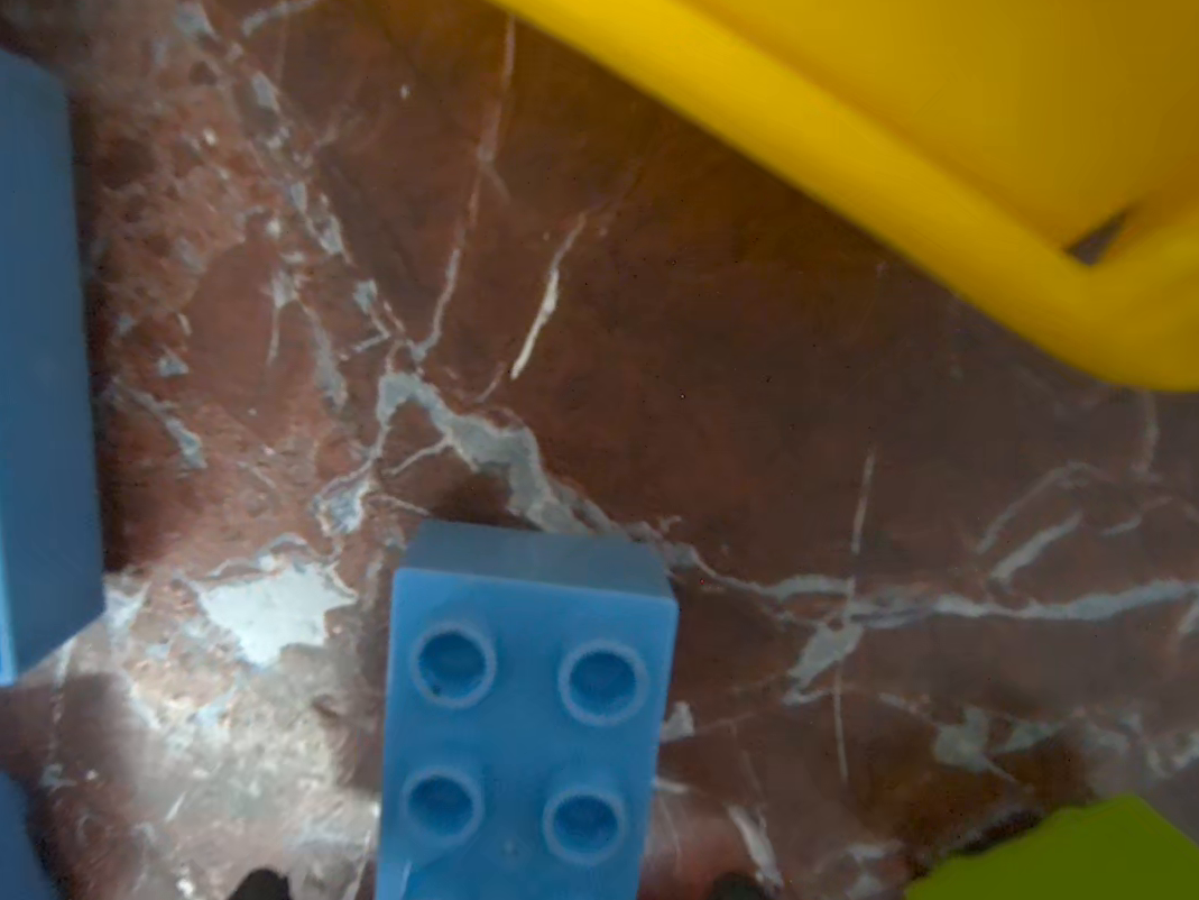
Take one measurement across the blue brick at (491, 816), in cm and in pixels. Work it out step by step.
True size ~ 3.1 cm
Edges: (380, 806), (649, 832)
Size in pixels = sqrt((649 - 380)**2 + (832 - 806)**2) = 270 px
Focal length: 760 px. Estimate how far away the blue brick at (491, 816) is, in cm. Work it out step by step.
Distance = focal length * true size / size in pixels = 760 * 3.1 / 270 = 8.7 cm
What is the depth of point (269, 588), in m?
0.106
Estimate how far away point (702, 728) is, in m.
0.106
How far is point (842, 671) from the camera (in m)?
0.103
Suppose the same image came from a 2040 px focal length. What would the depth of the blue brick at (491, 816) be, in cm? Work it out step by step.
Distance = focal length * true size / size in pixels = 2040 * 3.1 / 270 = 23.4 cm
